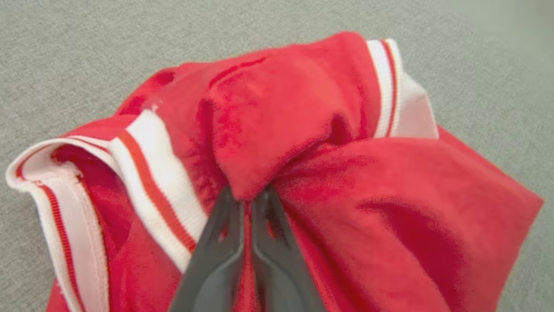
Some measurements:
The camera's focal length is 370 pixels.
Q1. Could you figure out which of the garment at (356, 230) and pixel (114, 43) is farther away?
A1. pixel (114, 43)

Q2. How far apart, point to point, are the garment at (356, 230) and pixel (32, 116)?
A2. 168 mm

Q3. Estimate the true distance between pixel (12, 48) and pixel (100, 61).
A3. 52 mm

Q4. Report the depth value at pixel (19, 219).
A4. 139 mm

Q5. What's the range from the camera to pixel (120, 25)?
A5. 234 mm

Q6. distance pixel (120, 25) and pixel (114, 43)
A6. 21 mm

